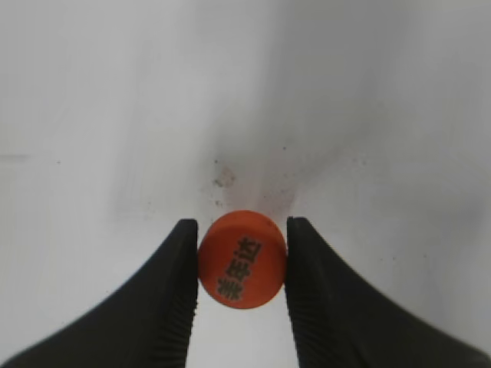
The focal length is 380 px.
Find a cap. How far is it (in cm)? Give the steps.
Location: (243, 260)
Edge pixels: (242, 210), (242, 309)
Size in pixels = 309 - 210 = 99 px
Real size ≈ 2.9 cm
Depth = focal length × real size / size in pixels = 380 × 2.9 / 99 = 11.1 cm
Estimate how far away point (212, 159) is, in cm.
14.9
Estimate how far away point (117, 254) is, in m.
0.157
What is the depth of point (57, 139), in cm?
15.3
